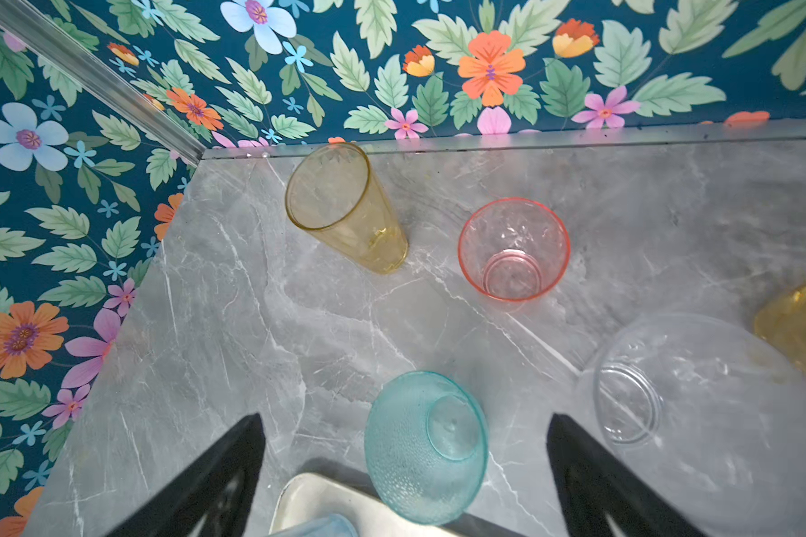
Taking the tall translucent amber tumbler at pixel <363, 216> as the starting point, is the beige tray at pixel <315, 496> up or down in the frame? -> Down
Need to move the gripper toward the beige tray at pixel <315, 496> — which way sideways should it go? -> Left
Which sideways direction is toward the tall translucent amber tumbler at pixel <363, 216> for the gripper, left or right? -> Left
